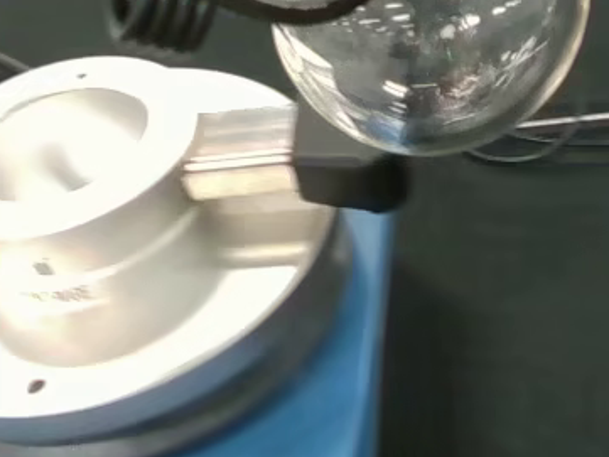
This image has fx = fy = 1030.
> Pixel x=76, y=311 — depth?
Around 28 cm.
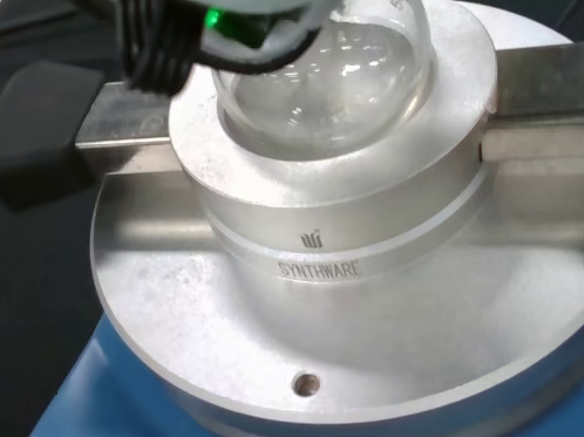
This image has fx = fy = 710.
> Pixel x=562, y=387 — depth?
Around 16 cm.
